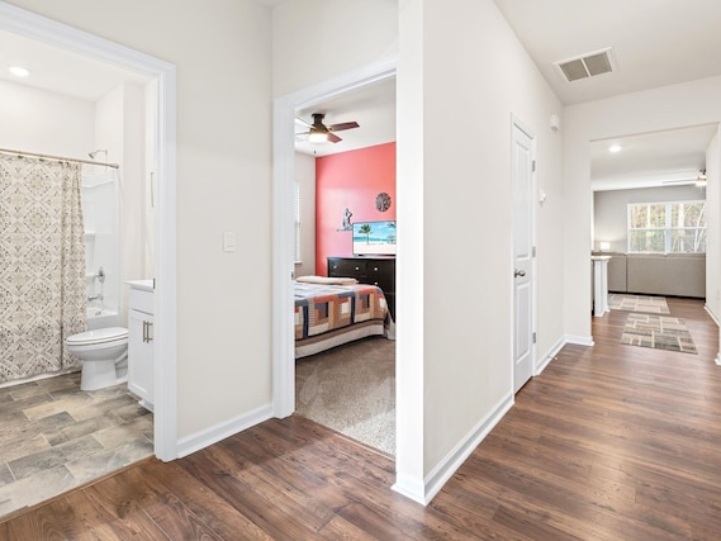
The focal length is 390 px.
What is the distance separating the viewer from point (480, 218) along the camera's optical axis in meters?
2.28

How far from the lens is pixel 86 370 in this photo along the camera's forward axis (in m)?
3.13

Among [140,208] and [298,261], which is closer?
[140,208]

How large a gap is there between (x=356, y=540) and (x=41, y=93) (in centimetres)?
470

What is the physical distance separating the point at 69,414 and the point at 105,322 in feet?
4.37

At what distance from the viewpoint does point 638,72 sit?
11.2ft

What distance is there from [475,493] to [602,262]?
5611mm

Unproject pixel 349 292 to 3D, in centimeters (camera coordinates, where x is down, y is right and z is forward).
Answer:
(24, -12, 438)

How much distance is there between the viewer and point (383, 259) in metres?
5.31

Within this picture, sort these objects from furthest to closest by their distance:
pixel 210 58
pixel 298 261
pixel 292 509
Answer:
1. pixel 298 261
2. pixel 210 58
3. pixel 292 509

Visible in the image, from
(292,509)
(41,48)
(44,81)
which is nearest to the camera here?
(292,509)

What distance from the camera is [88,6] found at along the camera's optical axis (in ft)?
5.84

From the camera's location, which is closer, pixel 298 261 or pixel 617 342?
pixel 617 342

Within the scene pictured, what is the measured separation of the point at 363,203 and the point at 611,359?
4.18 m

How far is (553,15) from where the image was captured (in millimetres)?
2540

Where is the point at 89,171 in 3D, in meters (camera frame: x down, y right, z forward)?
(-0.98, -2.67, 4.00)

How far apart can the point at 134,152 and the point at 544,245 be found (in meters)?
3.95

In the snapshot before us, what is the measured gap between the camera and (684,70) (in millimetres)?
3351

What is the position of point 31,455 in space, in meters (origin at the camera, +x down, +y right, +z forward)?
(0.98, -1.74, 2.16)

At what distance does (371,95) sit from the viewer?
13.4 ft

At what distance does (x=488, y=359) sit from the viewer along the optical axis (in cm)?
238

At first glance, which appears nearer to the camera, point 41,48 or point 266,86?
point 266,86

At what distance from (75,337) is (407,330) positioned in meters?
2.84
